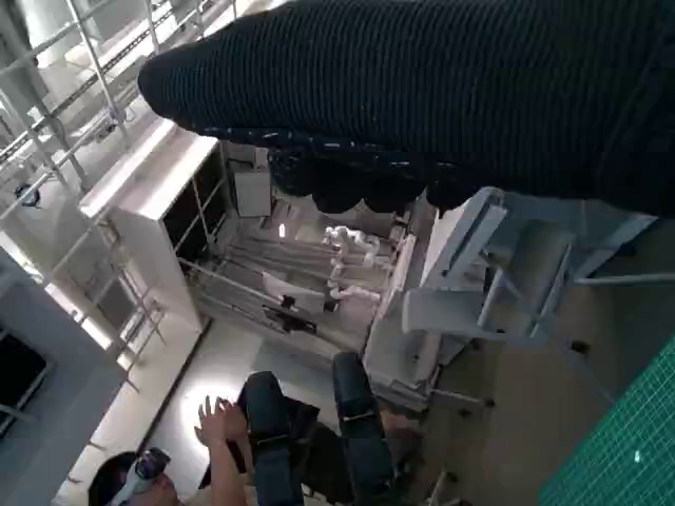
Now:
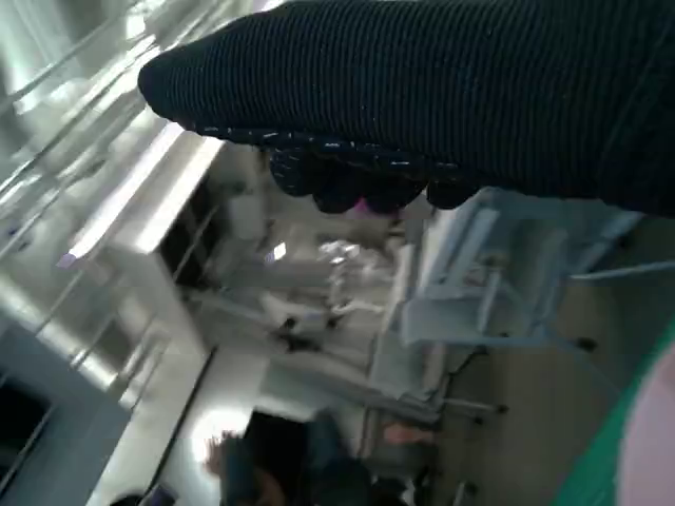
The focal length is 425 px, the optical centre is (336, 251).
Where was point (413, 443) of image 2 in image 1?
[399, 430]
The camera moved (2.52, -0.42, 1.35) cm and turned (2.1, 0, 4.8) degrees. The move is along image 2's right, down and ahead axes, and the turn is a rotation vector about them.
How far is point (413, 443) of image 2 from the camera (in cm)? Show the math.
Same point in image 1: (399, 430)
Lens distortion: small
Corrected for the turn = (399, 430) rotated by (-2.1, 0, -4.8) degrees = (416, 443)
Parallax in x = 416 − 413 = 3 px, too small to triangulate
Depth by eye ≈ 407.2 cm
